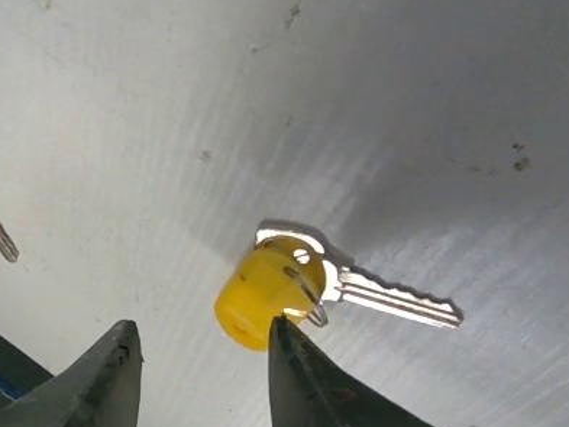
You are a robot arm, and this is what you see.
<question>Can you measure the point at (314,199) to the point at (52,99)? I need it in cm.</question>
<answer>8.0 cm</answer>
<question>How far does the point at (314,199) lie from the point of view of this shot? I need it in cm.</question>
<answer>14.8 cm</answer>
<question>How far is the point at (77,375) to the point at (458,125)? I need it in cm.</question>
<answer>8.2 cm</answer>
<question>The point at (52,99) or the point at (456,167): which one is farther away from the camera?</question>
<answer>the point at (52,99)</answer>
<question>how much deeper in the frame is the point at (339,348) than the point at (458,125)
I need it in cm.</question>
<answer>5.2 cm</answer>
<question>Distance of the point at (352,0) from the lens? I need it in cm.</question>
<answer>11.8 cm</answer>
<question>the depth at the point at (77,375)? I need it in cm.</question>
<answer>9.9 cm</answer>
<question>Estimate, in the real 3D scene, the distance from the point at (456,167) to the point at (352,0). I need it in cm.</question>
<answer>3.7 cm</answer>
